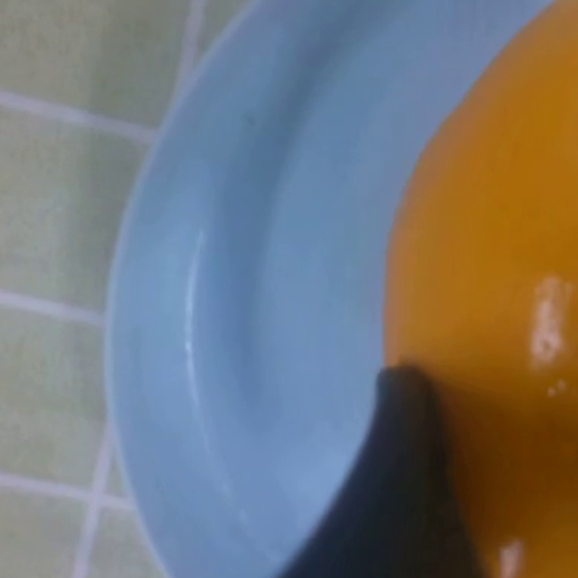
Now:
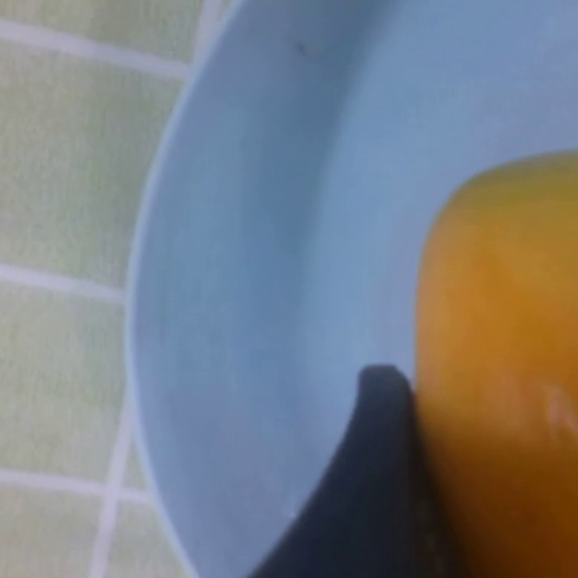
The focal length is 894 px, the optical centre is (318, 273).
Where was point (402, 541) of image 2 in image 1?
on the gripper
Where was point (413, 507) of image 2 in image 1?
on the gripper
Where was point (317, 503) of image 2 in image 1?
on the gripper
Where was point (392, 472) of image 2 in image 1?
on the gripper
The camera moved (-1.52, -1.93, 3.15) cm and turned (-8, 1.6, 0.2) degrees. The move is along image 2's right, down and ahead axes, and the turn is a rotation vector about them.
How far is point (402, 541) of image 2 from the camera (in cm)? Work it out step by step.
In image 1: it moves with the camera, so can't triangulate
Depth ~ 7.5 cm
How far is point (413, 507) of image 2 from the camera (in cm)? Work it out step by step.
In image 1: it moves with the camera, so can't triangulate
Depth ~ 8.2 cm
